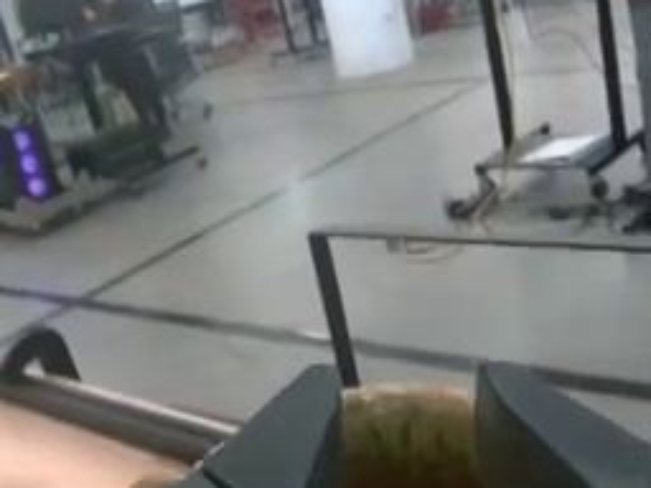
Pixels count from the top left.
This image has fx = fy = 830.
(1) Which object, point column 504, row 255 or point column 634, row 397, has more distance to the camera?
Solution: point column 504, row 255
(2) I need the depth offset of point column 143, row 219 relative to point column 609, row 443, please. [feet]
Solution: 12.5 ft
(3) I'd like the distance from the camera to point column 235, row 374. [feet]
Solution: 7.6 ft
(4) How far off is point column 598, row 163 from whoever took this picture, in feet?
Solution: 9.6 ft
